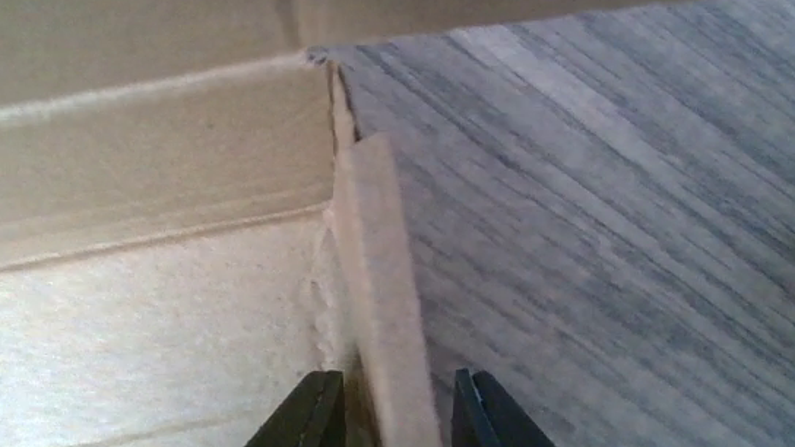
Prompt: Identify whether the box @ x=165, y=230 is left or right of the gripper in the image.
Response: left

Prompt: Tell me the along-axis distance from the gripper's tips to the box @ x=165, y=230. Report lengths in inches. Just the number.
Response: 0.8

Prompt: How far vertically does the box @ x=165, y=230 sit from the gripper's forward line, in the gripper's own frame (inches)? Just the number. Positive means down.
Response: -0.8

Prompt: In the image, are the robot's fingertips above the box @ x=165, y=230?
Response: no

